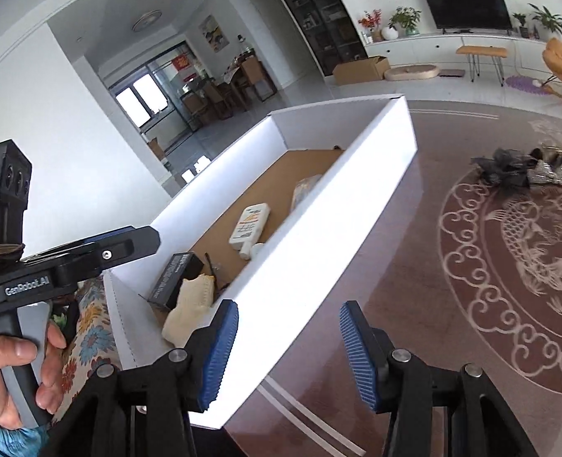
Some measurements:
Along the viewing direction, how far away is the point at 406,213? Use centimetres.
29.6
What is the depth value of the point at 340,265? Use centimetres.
27.6
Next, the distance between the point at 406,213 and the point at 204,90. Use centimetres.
496.9
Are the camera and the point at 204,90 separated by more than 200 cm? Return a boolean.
True
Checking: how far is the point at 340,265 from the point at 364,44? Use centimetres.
316.8
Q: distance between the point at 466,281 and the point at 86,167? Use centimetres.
215.1
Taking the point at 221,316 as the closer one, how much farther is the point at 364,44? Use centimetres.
222.0
